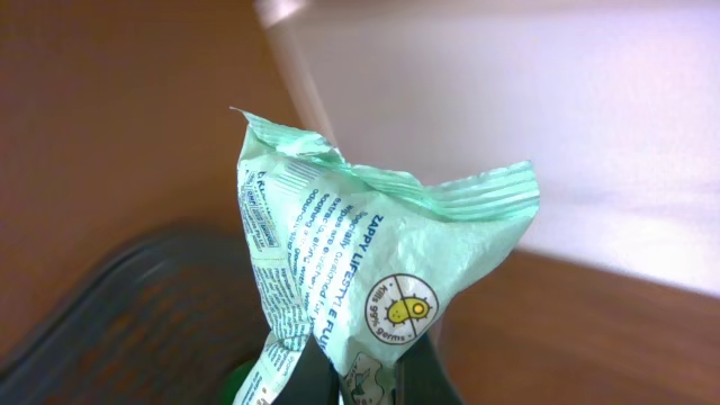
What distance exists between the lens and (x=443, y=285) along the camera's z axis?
0.07m

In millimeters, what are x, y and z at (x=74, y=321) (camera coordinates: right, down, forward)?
(-231, 95, 292)

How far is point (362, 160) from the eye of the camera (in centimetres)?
64.5

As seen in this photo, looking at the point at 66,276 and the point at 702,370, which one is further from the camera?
the point at 702,370

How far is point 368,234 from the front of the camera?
7.1cm

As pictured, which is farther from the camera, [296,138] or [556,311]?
[556,311]

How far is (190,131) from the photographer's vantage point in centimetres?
42.9

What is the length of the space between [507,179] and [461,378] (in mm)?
459

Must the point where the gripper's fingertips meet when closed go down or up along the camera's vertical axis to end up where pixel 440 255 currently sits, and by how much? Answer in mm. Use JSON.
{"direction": "up", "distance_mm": 24}

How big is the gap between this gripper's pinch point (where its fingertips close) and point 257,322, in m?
0.35

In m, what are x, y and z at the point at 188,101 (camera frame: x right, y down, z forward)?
(-0.203, -0.119, 0.427)

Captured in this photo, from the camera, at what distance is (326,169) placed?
0.276 ft

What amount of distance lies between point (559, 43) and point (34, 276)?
0.53 meters

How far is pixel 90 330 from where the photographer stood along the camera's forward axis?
300 mm

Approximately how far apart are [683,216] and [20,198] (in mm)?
676

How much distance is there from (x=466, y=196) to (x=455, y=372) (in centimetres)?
46.1

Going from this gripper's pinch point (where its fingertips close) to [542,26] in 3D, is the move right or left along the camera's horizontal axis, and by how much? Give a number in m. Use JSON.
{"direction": "right", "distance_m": 0.188}

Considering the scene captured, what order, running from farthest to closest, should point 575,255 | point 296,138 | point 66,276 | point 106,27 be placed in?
point 575,255, point 106,27, point 66,276, point 296,138

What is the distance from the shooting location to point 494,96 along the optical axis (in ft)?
1.47

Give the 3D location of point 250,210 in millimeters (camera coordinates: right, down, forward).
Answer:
(-27, 2, 90)

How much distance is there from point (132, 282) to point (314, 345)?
32.5 centimetres

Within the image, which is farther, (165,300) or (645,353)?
(645,353)

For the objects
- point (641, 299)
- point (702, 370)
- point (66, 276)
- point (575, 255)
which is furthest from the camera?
point (575, 255)

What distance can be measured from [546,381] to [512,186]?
0.47m

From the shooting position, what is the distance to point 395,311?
70 millimetres

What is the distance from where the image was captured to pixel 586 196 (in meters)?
0.47

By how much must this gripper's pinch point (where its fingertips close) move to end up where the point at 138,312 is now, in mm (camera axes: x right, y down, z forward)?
(-204, 67, 239)
